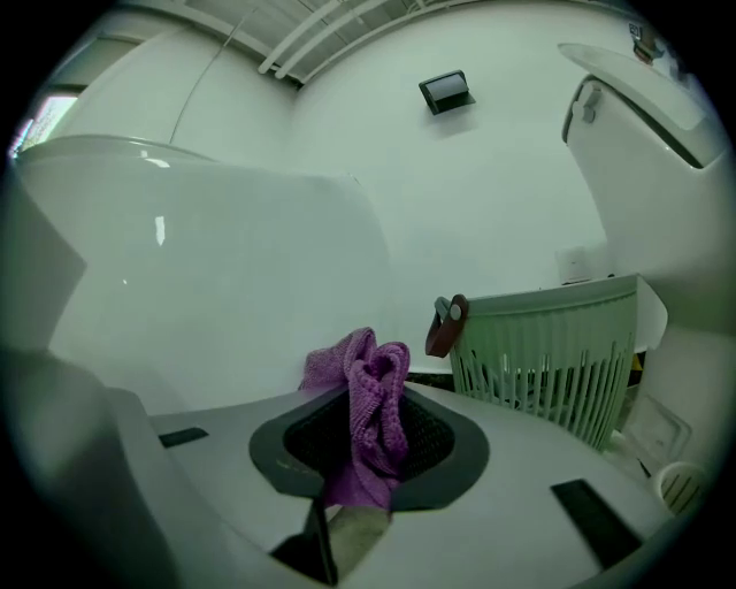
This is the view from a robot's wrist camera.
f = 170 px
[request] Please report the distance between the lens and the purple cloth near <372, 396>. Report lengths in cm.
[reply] roughly 7.9 centimetres
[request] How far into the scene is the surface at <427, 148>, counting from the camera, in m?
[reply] roughly 0.501 metres
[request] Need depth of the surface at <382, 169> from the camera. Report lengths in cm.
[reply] roughly 60.1 centimetres
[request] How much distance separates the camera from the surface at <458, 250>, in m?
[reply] roughly 0.468 metres
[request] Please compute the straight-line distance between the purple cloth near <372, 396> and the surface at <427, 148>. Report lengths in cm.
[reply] roughly 74.0 centimetres
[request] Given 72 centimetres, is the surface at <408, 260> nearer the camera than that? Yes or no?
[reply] yes
